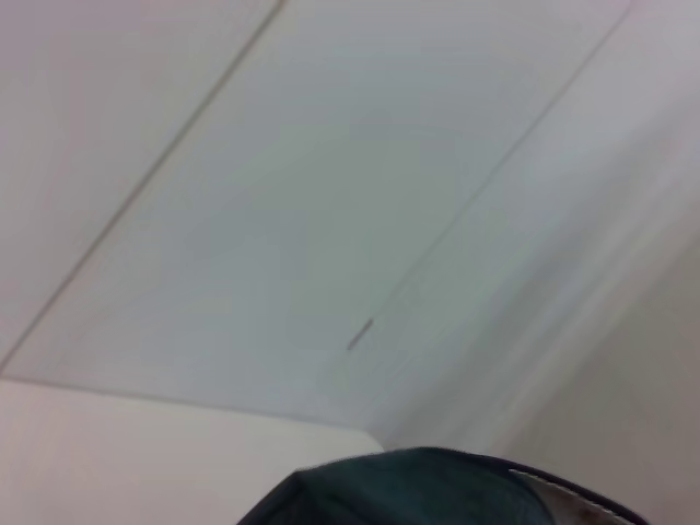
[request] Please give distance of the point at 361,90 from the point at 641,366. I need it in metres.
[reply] 1.438 m
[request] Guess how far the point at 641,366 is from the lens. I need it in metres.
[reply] 1.663 m
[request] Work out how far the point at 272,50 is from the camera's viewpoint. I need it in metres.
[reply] 0.405 m
